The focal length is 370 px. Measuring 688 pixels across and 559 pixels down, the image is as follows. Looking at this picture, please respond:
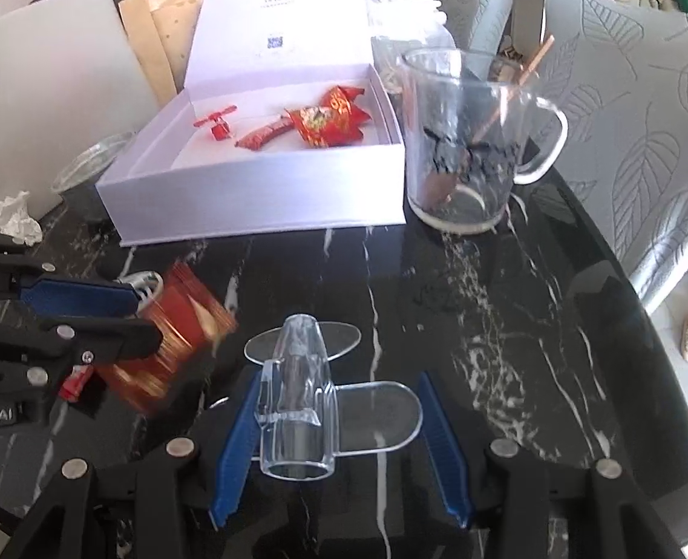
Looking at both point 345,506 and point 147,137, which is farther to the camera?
point 147,137

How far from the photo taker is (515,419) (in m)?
0.15

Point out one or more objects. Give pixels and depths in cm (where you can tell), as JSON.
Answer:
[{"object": "black table", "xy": [554, 343], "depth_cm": 18.0}, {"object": "clear plastic toy plane", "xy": [303, 391]}, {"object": "glass mug", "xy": [469, 143]}]

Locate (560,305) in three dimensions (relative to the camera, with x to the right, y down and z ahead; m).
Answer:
(0.131, 0.016, 0.197)

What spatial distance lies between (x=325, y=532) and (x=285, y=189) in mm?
197

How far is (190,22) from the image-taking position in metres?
0.40

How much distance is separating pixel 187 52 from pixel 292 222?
1.238ft

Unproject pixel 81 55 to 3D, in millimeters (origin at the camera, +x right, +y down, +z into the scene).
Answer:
(-318, -272, 305)

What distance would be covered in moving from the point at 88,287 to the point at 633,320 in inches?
11.92

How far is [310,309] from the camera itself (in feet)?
0.69

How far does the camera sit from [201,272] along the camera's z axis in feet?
0.78

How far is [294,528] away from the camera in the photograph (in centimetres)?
12.9

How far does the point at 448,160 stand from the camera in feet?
0.65

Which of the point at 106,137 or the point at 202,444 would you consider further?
the point at 106,137

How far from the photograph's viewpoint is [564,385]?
0.16 m

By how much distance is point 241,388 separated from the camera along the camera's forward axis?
0.10 metres

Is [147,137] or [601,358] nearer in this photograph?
[601,358]

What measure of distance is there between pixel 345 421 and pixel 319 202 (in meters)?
0.16
